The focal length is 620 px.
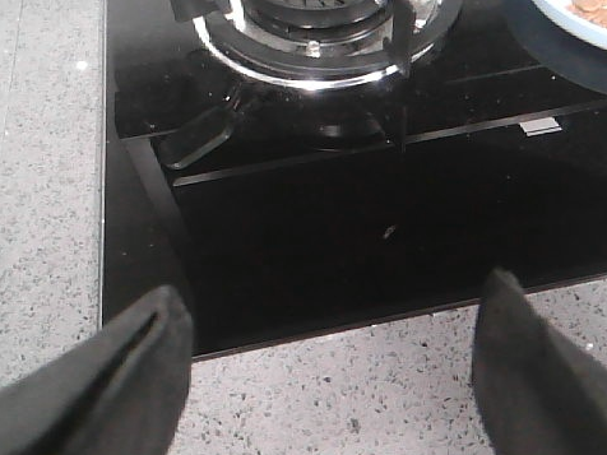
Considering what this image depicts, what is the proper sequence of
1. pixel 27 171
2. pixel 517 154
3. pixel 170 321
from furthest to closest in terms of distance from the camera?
pixel 27 171, pixel 517 154, pixel 170 321

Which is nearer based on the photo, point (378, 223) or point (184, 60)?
point (378, 223)

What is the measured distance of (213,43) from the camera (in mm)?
403

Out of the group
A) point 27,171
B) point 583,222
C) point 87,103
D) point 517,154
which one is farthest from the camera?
point 87,103

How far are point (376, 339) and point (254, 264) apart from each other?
0.238 ft

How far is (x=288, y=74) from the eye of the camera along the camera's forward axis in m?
0.378

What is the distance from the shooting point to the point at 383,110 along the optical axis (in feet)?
1.206

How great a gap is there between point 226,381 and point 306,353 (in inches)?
1.49

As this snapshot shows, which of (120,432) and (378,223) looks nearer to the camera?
(120,432)

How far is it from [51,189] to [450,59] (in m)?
0.249

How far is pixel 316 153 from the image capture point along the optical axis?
354 millimetres

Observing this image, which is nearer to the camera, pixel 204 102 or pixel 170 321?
pixel 170 321

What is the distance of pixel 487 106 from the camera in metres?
0.362

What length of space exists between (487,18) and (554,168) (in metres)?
0.129

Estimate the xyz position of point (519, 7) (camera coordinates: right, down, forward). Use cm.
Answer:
(14.5, -14.8, 40.8)

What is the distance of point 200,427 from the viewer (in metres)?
0.280

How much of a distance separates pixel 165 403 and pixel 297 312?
201mm

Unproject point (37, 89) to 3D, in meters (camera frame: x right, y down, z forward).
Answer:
(-0.167, -0.087, 0.405)

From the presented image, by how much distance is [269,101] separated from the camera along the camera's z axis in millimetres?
378

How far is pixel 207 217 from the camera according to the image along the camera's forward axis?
0.338 meters

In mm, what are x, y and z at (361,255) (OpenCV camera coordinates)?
(29, 14, 316)

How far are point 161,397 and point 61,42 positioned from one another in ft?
1.267

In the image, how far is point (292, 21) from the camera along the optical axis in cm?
37.9
